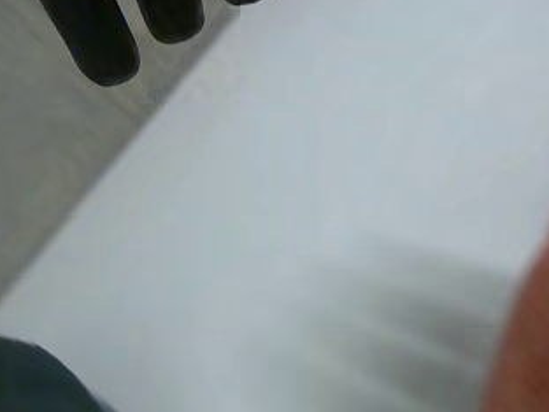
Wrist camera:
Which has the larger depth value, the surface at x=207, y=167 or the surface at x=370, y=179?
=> the surface at x=207, y=167
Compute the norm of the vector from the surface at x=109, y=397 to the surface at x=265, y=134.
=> around 0.204m
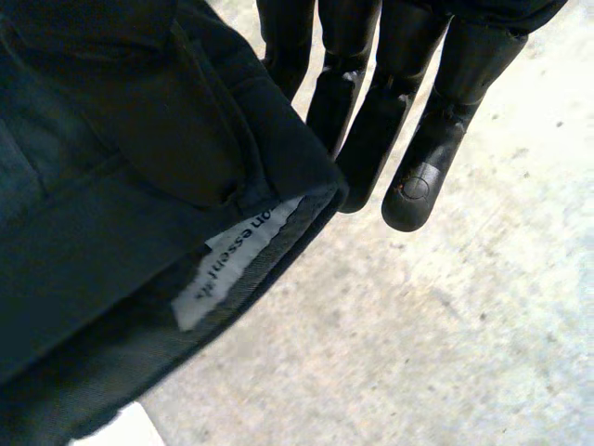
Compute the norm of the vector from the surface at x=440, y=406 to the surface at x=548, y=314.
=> around 0.242m
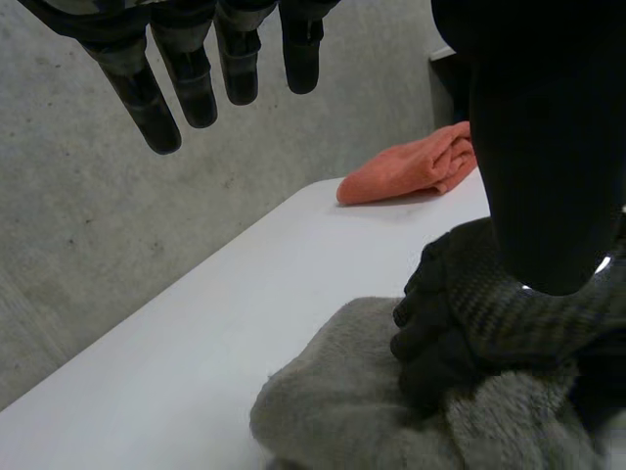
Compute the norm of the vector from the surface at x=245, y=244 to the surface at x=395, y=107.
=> around 0.897m
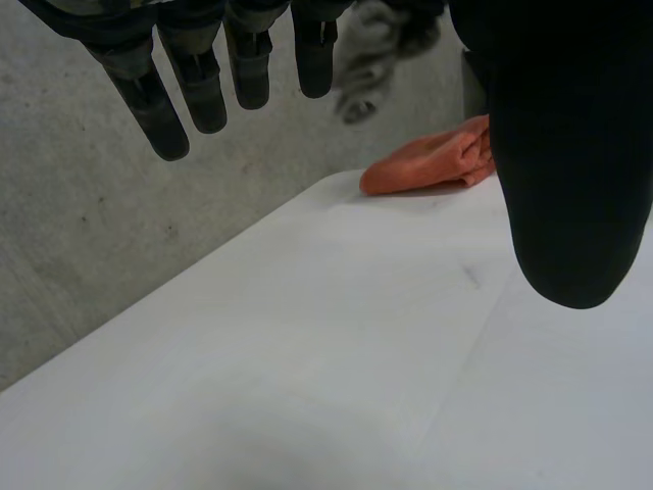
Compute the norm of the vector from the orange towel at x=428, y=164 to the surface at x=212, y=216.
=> around 0.405m
